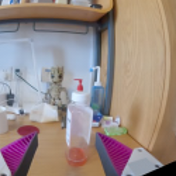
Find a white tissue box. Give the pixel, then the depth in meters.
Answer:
(44, 111), 0.513 meters

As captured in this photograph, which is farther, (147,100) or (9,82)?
(9,82)

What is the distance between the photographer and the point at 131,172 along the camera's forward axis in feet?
0.232

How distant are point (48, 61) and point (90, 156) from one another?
57.1 cm

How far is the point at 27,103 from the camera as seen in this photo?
26.12 inches

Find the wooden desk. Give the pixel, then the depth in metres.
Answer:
(48, 171), 0.238 metres

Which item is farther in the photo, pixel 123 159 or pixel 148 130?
pixel 148 130

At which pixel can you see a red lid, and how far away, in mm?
(27, 130), 413 mm

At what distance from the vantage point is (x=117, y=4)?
49.3 centimetres

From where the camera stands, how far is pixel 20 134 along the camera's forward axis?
375 millimetres

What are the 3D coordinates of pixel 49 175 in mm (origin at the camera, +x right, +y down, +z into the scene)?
(-77, 206, 224)

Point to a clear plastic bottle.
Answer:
(79, 123)

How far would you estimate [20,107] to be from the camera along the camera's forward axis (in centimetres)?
55.1

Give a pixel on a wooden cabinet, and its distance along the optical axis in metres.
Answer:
(140, 41), 0.401 metres

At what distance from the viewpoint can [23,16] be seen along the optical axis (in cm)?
47.1

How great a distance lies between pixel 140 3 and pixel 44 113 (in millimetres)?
608

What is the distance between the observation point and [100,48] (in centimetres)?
72.8

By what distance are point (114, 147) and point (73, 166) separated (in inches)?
8.49

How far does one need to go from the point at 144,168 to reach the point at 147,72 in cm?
36.5

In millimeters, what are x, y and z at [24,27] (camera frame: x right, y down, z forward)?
(-367, -371, 608)

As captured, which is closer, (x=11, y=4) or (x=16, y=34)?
(x=11, y=4)

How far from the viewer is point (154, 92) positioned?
35.1 centimetres
